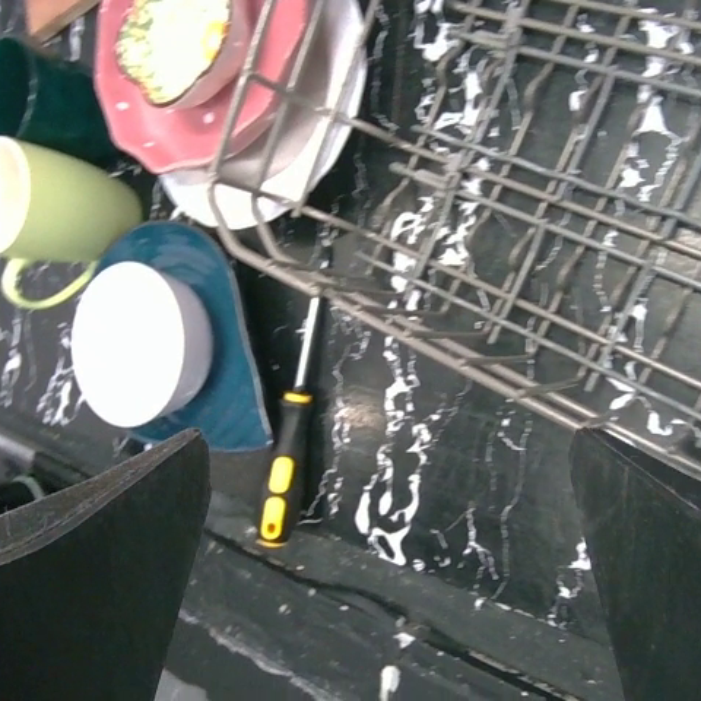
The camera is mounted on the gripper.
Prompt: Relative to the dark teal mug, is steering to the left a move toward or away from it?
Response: Toward.

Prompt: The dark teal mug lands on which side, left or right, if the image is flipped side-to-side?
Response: Right.

